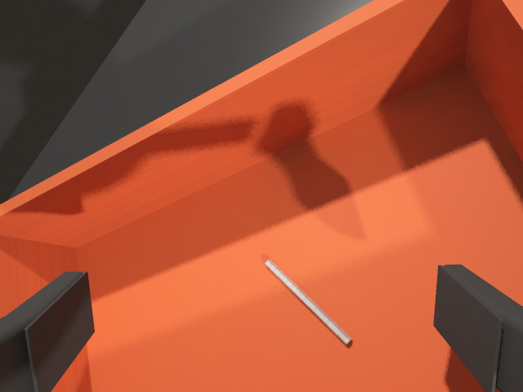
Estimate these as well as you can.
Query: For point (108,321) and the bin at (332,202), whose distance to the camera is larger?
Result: Point (108,321).
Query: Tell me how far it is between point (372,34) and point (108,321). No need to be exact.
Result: Approximately 19 cm.
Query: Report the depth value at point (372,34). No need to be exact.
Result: Approximately 14 cm.
